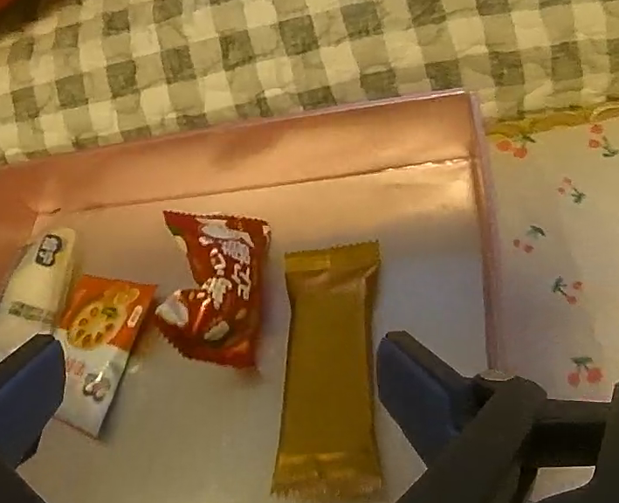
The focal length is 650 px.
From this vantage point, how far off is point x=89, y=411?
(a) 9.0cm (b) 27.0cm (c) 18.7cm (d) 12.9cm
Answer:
(b)
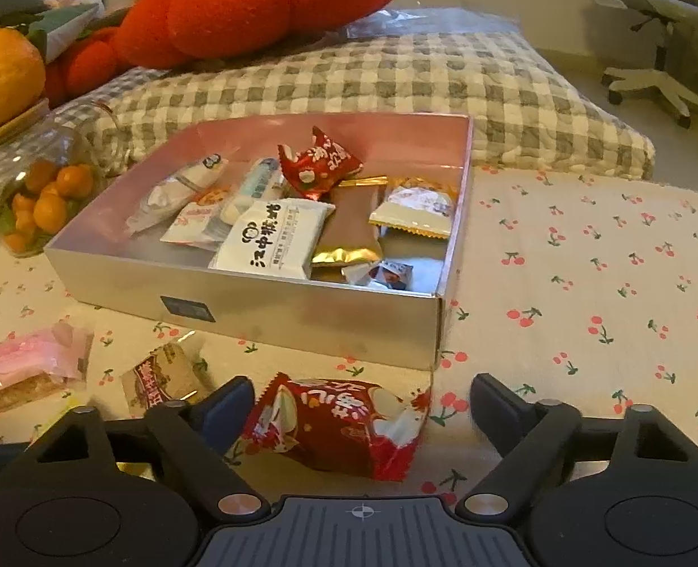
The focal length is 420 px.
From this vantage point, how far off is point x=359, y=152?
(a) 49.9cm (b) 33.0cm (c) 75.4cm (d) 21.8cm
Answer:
(b)
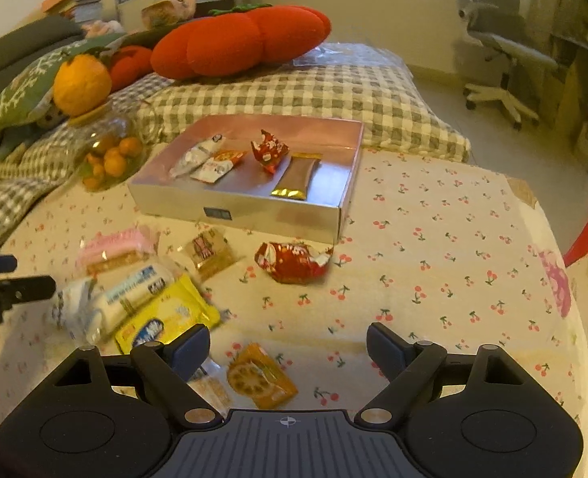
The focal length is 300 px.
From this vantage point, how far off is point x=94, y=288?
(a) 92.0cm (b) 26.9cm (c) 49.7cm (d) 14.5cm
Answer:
(b)
